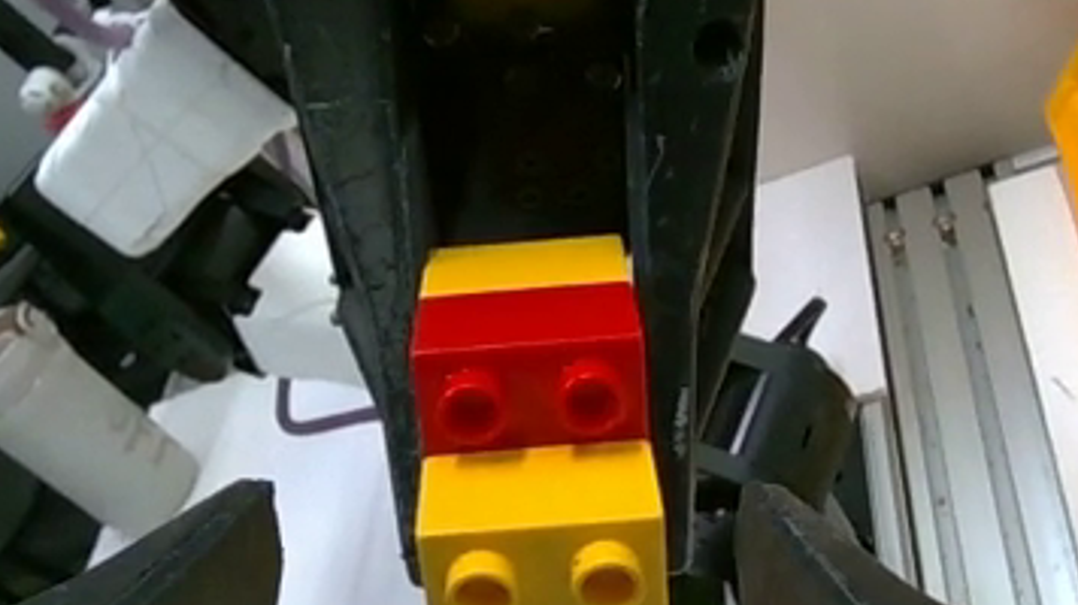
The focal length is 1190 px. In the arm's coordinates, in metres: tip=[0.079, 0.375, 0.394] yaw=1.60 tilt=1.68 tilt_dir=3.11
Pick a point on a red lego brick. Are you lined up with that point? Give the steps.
Red lego brick: pixel (513, 367)
Where the gripper would land if lowered straight down: (507, 514)
Gap right in the picture ≈ 0.004 m
Gap up in the picture ≈ 0.020 m
Picture right, in the arm's axes = (cos(yaw), sin(yaw)) = (cos(1.60), sin(1.60)) = (-0.029, 1.000)
Picture up, in the arm's axes = (-sin(yaw), cos(yaw)) = (-1.000, -0.029)
Move = gap right · picture right + gap up · picture up = 0.004 · (-0.029, 1.000) + 0.020 · (-1.000, -0.029) = (-0.020, 0.003) m
Target = tip + move = (0.079, 0.375) + (-0.020, 0.003) = (0.059, 0.378) m
Distance to move = √((-0.020)² + 0.003²) = 0.02022 m
Lined up (within 0.02 m)? 0.02022 ≥ 0.02, so no
